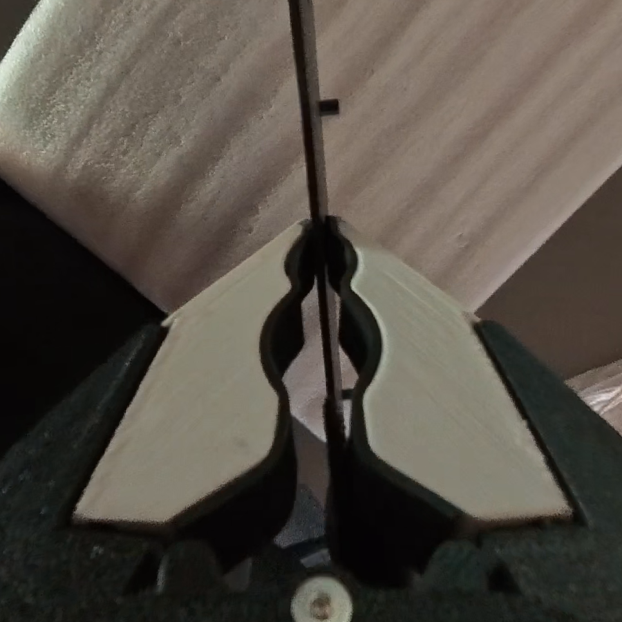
[request] Could you check if point x=552, y=283 is closer to the camera than 10 cm? (Y/N)
[reply] N
[request] Which has more distance from the camera: point x=97, y=99 or point x=469, y=342?
[reply] Point x=97, y=99
[request] Looking at this photo, what's the depth of point x=83, y=358?
[reply] 26.0 cm
[request] how far is point x=83, y=358 from point x=535, y=235 in real life
[reply] 24.3 cm
[request] Point x=535, y=235 is how far from the camera?
[reply] 27.7 cm
[request] Please report the distance between the lens and point x=86, y=64.
[reply] 26.9 cm
[request] Estimate the distance that separates point x=86, y=64 and point x=97, y=99.
[reply] 1.8 cm
